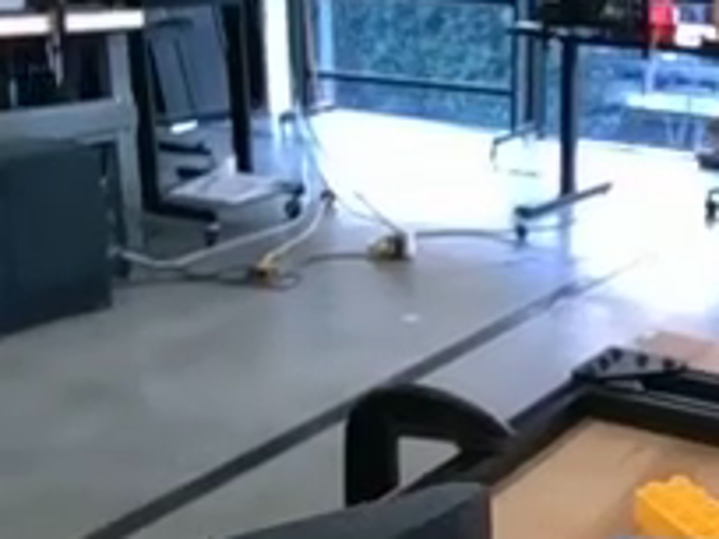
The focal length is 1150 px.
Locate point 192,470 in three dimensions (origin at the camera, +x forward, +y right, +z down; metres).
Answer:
(2.672, -0.350, 0.447)

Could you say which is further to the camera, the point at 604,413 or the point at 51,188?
the point at 51,188

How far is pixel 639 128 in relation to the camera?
472.3 cm

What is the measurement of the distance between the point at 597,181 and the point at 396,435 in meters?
4.257

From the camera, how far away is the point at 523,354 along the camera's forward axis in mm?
3238

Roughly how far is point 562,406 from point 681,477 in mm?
132

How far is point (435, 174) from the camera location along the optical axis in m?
4.977

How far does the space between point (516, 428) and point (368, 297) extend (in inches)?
122.18

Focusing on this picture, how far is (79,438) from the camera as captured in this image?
286.0 centimetres

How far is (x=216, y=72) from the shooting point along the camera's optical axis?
4.697 meters

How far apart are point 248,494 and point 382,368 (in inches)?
30.03

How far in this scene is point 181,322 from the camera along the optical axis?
3646 mm

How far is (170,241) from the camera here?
433.2cm

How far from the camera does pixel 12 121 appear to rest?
370.6cm

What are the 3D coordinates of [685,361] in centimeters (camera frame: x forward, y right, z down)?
(79.5, 23.2, 6.6)

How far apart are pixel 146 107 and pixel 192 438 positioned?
184.2 centimetres

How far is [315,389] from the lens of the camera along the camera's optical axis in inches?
120.70

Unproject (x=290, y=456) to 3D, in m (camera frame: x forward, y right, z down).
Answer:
(2.697, -0.142, 0.426)

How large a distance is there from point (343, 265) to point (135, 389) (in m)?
1.185
